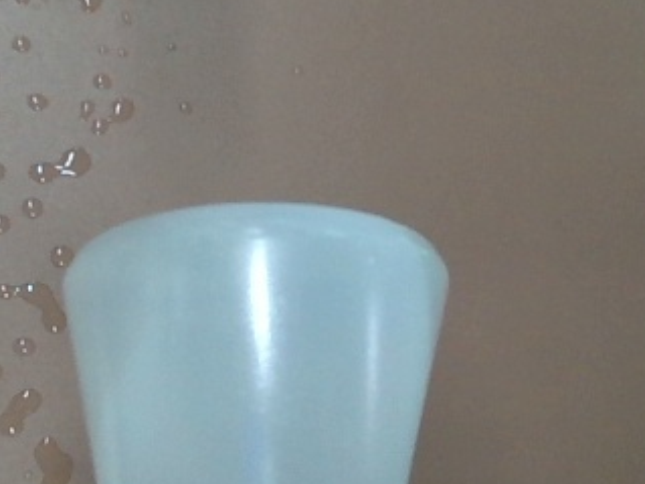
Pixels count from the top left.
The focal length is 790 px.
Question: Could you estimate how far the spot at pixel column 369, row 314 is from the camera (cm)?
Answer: 12.2 centimeters

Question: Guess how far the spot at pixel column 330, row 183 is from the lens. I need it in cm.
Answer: 41.2 centimeters

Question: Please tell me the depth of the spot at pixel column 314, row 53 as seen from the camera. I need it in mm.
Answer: 405 millimeters

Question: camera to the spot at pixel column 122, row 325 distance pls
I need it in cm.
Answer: 12.0 centimeters

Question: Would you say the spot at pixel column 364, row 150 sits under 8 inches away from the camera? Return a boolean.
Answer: False

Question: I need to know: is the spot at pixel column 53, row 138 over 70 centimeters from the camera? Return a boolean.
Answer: False

